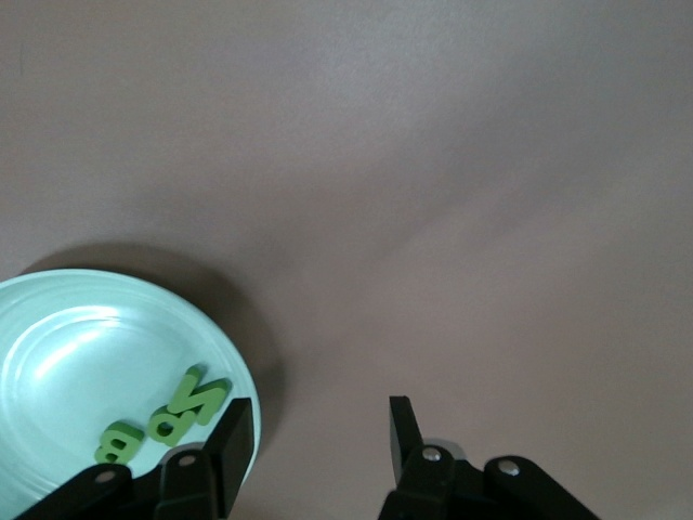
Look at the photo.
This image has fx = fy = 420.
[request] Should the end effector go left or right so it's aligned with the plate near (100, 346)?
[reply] I'd say left.
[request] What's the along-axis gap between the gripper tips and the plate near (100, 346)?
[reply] About 103mm along the axis.
